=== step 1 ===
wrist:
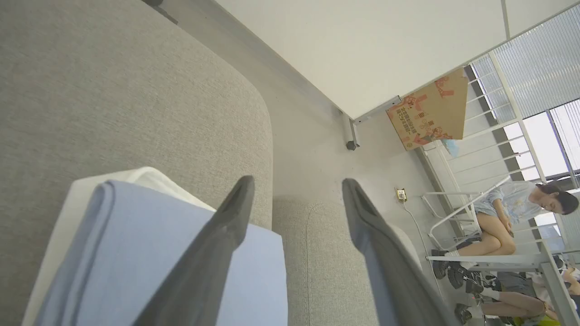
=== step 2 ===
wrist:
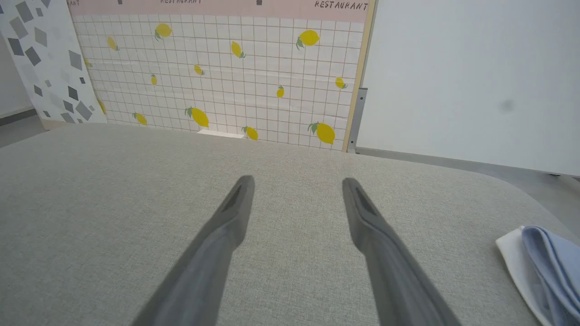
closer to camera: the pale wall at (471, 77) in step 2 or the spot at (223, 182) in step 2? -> spot at (223, 182) in step 2
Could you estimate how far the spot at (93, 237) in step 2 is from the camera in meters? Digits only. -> 0.24
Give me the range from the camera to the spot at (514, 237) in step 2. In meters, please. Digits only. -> 0.25
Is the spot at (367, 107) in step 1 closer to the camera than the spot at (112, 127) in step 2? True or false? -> false
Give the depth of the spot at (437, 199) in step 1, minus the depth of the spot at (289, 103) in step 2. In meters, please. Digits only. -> 1.27
